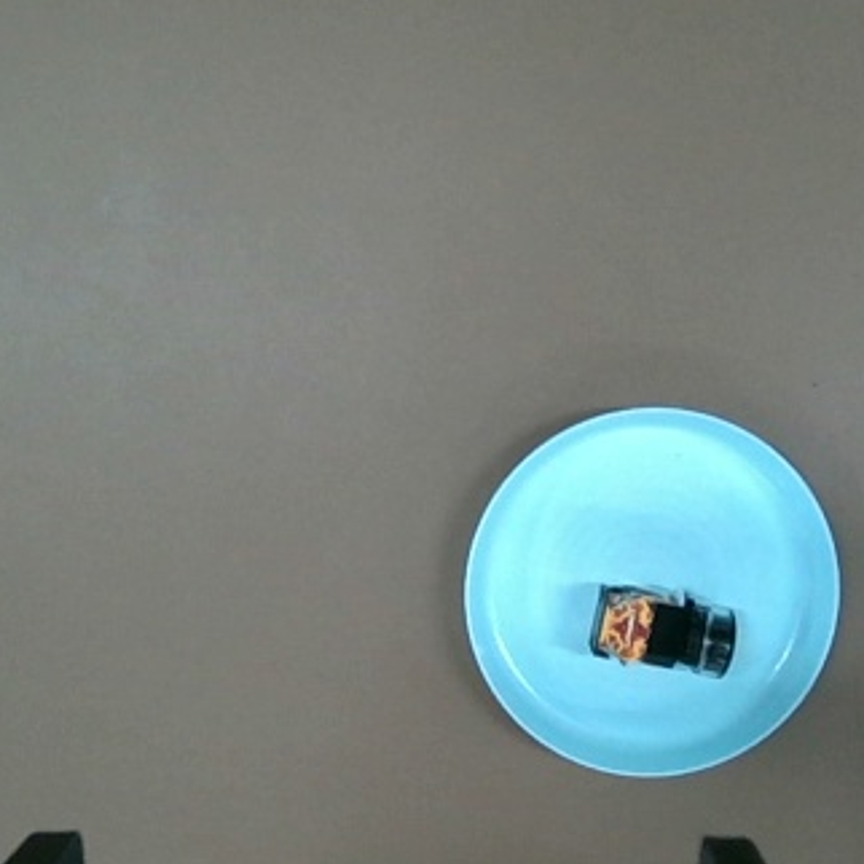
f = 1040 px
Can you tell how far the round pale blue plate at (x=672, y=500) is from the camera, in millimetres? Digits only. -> 526
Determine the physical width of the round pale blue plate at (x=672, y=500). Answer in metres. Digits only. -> 0.186
